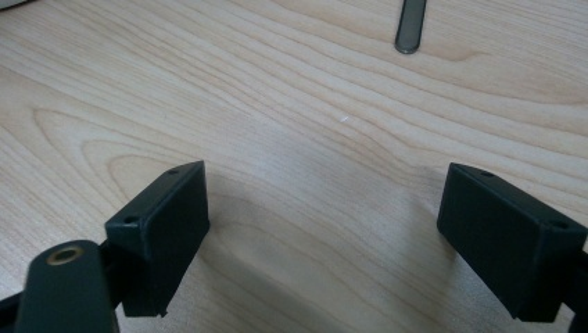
The distance between the lens and the point at [260, 133] is one hundred twenty-one millimetres.
In the depth comparison of the point at [284, 254] and the point at [283, 63], the closer one is the point at [284, 254].
The actual distance between the point at [284, 254] and the point at [318, 38] is close to one hundred four millimetres.
Along the camera's viewing axis, the point at [390, 64] is one hundred thirty-eight millimetres out.
